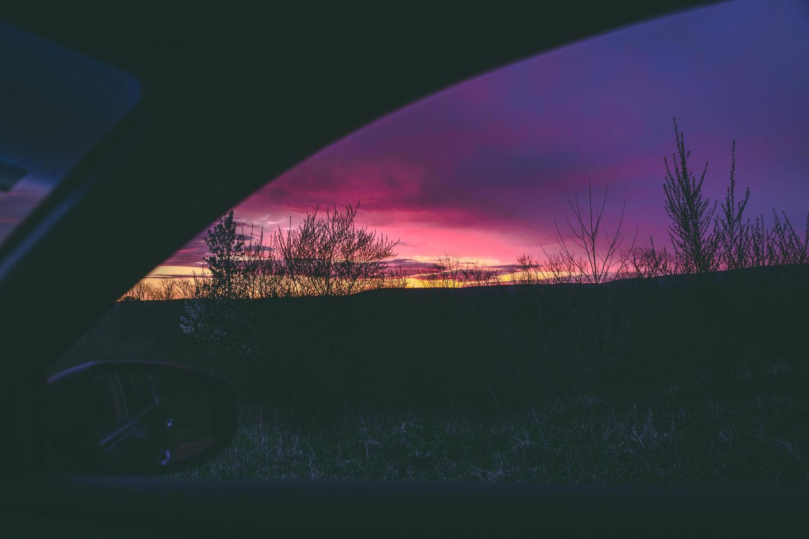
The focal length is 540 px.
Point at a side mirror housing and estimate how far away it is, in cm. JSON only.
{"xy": [136, 418], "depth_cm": 61.5}
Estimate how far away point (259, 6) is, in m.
0.460
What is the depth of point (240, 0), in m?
0.456
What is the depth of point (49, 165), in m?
0.544
